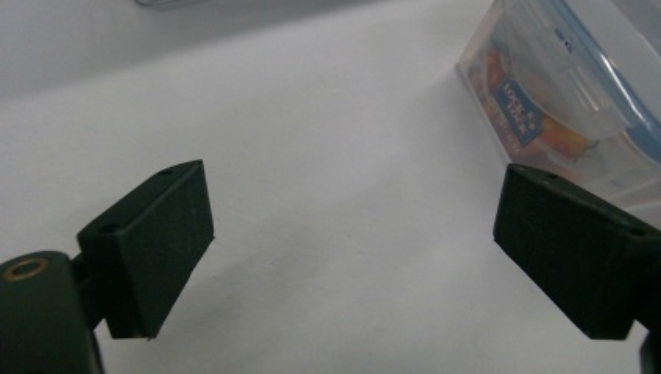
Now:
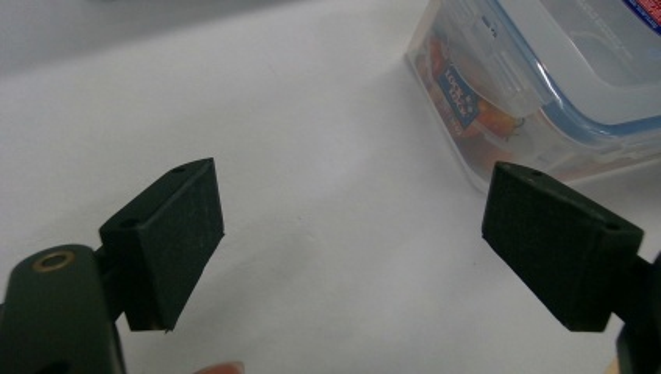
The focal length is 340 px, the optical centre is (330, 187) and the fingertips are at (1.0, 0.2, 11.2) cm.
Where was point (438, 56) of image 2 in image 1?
[497, 69]
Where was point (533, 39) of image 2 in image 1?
[616, 55]
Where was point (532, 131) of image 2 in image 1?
[608, 154]
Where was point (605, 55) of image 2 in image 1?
out of view
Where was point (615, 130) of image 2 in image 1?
out of view
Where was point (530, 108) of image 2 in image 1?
[610, 130]
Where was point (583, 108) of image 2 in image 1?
out of view
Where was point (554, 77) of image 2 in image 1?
[641, 97]
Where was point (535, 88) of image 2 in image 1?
[619, 109]
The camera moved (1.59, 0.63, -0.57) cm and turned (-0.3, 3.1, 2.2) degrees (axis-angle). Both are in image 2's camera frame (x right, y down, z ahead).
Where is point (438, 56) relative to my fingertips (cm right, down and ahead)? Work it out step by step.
Same point in image 1: (497, 69)
Lens distortion: small
Without the rotation = (497, 69) rotated by (0.3, -3.1, -2.2) degrees = (470, 64)
Disparity in x = 470 − 438 = 32 px
Pixels from centre = 470 − 330 = 140 px
Depth = (focal length × move right − pixels from centre × move ahead) ÷ disparity = (340 × 1.59 − 140 × (-0.57)) ÷ 32 = (540.6 − (-79.8)) ÷ 32 = 620.4 ÷ 32 = 19.4 cm
Right of the camera = (x − centre x) × depth ÷ focal length = (438 − 330) × 19.4 ÷ 340 = 6.2 cm
Down from the camera = (y − centre y) × depth ÷ focal length = (56 − 187) × 19.4 ÷ 340 = -7.5 cm
Offset = (right, down, depth) − fingertips = (6.2, -7.5, 19.4) − (1.0, 0.2, 11.2) = (5.2, -7.7, 8.2) cm
Between the fingers? no
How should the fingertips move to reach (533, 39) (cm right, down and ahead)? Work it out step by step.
Same point in image 1: (616, 55)
Lens distortion: small
Without the rotation = (616, 55) rotated by (0.3, -3.1, -2.2) degrees = (581, 48)
Disparity in x = 581 − 533 = 48 px
Pixels from centre = 581 − 330 = 251 px
Depth = (focal length × move right − pixels from centre × move ahead) ÷ disparity = (340 × 1.59 − 251 × (-0.57)) ÷ 48 = (540.6 − (-143.07)) ÷ 48 = 683.67 ÷ 48 = 14.2 cm
Right of the camera ≈ 8.6 cm
Down from the camera ≈ -6.3 cm
Offset = (right, down, depth) − fingertips = (8.6, -6.3, 14.2) − (1.0, 0.2, 11.2) = (7.6, -6.5, 3.0) cm
Between the fingers? no
